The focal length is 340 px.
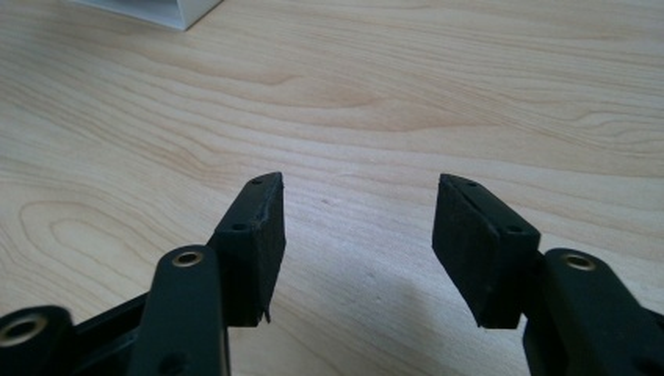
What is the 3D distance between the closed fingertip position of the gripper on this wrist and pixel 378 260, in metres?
0.030

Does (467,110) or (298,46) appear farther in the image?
(298,46)

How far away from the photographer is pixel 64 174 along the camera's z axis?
0.552 feet

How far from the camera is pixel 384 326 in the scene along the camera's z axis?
11.8 centimetres

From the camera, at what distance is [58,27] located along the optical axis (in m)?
0.250

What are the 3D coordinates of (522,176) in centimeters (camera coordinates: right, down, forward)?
(8.4, -0.5, 14.8)

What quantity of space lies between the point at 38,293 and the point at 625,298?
0.184 m

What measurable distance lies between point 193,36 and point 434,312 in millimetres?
224

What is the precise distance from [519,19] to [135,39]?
0.255 m

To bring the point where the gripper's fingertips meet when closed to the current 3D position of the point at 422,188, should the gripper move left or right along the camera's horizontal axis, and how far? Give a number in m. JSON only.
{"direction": "right", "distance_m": 0.031}

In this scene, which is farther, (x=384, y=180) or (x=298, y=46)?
(x=298, y=46)

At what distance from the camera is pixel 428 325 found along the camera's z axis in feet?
0.385

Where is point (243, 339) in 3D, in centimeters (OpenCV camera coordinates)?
(-3.1, 5.3, 11.9)

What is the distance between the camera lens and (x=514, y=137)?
0.161 meters

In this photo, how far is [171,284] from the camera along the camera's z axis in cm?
6.1

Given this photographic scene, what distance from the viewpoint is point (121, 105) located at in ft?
0.638

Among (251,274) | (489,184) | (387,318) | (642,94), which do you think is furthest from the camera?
(642,94)

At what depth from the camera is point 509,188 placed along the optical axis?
0.145 meters

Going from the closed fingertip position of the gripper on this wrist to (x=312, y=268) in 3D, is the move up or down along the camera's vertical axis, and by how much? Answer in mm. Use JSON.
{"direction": "down", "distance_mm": 25}

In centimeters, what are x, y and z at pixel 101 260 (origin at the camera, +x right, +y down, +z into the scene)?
(-9.5, 3.0, 14.0)

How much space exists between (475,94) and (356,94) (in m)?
0.063

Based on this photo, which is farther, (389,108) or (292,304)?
(389,108)

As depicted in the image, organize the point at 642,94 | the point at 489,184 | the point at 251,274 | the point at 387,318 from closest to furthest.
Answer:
the point at 251,274 → the point at 387,318 → the point at 489,184 → the point at 642,94

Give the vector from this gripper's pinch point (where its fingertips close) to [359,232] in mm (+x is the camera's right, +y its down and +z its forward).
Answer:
(3, 12, 26)

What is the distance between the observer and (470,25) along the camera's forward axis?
21.4 cm

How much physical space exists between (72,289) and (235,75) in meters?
0.134

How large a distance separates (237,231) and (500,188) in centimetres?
11.9
